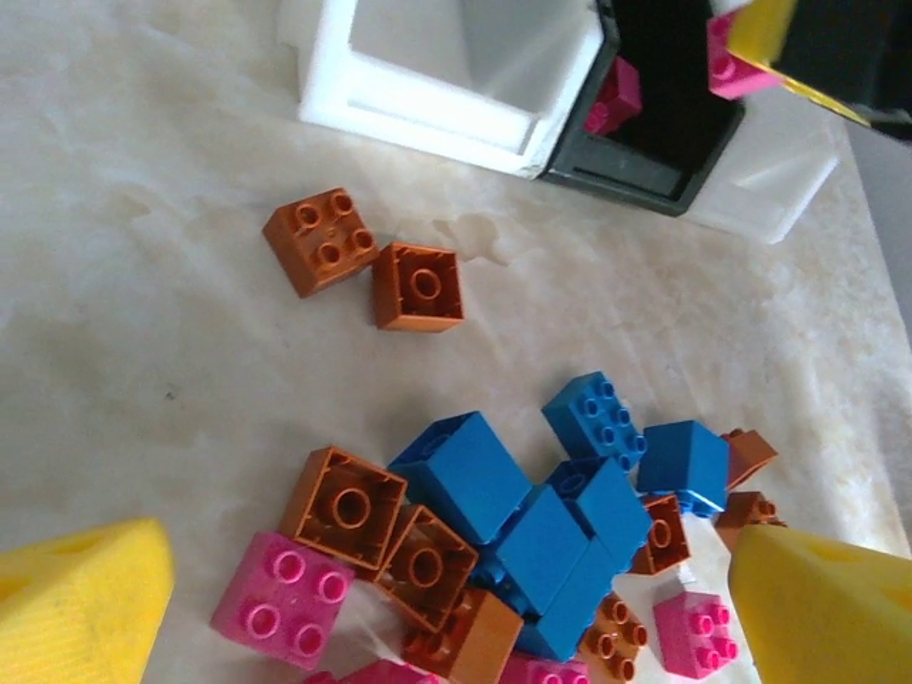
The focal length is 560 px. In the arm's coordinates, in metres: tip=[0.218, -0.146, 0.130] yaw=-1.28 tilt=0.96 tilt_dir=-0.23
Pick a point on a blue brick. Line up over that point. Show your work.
Blue brick: at (590, 421)
Spot straight below the gripper: (263, 546)
Gap right in the picture ≈ 0.149 m
Gap up in the picture ≈ 0.057 m
Picture right, in the arm's axes = (cos(yaw), sin(yaw)) = (cos(-1.28), sin(-1.28)) = (0.287, -0.958)
Picture up, in the arm's axes = (-sin(yaw), cos(yaw)) = (0.958, 0.287)
Move = gap right · picture right + gap up · picture up = 0.149 · (0.287, -0.958) + 0.057 · (0.958, 0.287) = (0.097, -0.126) m
Goal = tip + move = (0.218, -0.146) + (0.097, -0.126) = (0.315, -0.272) m
Length of the move = √(0.097² + (-0.126)²) = 0.159 m
Lined up before the move (within 0.02 m)? 0.159 ≥ 0.02, so no
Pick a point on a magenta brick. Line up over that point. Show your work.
Magenta brick: at (280, 604)
Spot straight below the gripper: (263, 546)
Gap right in the picture ≈ 0.007 m
Gap up in the picture ≈ -0.017 m
Picture right, in the arm's axes = (cos(yaw), sin(yaw)) = (cos(-1.28), sin(-1.28)) = (0.287, -0.958)
Picture up, in the arm's axes = (-sin(yaw), cos(yaw)) = (0.958, 0.287)
Move = gap right · picture right + gap up · picture up = 0.007 · (0.287, -0.958) + (-0.017) · (0.958, 0.287) = (-0.014, -0.012) m
Goal = tip + move = (0.218, -0.146) + (-0.014, -0.012) = (0.204, -0.158) m
Length of the move = √((-0.014)² + (-0.012)²) = 0.018 m
Lined up before the move (within 0.02 m)? 0.018 < 0.02, so yes
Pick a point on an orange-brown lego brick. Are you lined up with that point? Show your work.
Orange-brown lego brick: at (346, 499)
Spot straight below the gripper: (263, 546)
Gap right in the picture ≈ 0.029 m
Gap up in the picture ≈ 0.015 m
Picture right, in the arm's axes = (cos(yaw), sin(yaw)) = (cos(-1.28), sin(-1.28)) = (0.287, -0.958)
Picture up, in the arm's axes = (-sin(yaw), cos(yaw)) = (0.958, 0.287)
Move = gap right · picture right + gap up · picture up = 0.029 · (0.287, -0.958) + 0.015 · (0.958, 0.287) = (0.023, -0.023) m
Goal = tip + move = (0.218, -0.146) + (0.023, -0.023) = (0.241, -0.169) m
Length of the move = √(0.023² + (-0.023)²) = 0.033 m
Lined up (within 0.02 m)? 0.033 ≥ 0.02, so no
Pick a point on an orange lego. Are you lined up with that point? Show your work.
Orange lego: at (318, 235)
Spot straight below the gripper: (263, 546)
Gap right in the picture ≈ 0.009 m
Gap up in the picture ≈ 0.110 m
Picture right, in the arm's axes = (cos(yaw), sin(yaw)) = (cos(-1.28), sin(-1.28)) = (0.287, -0.958)
Picture up, in the arm's axes = (-sin(yaw), cos(yaw)) = (0.958, 0.287)
Move = gap right · picture right + gap up · picture up = 0.009 · (0.287, -0.958) + 0.110 · (0.958, 0.287) = (0.108, 0.023) m
Goal = tip + move = (0.218, -0.146) + (0.108, 0.023) = (0.326, -0.123) m
Length of the move = √(0.108² + 0.023²) = 0.110 m
Lined up (within 0.02 m)? 0.110 ≥ 0.02, so no
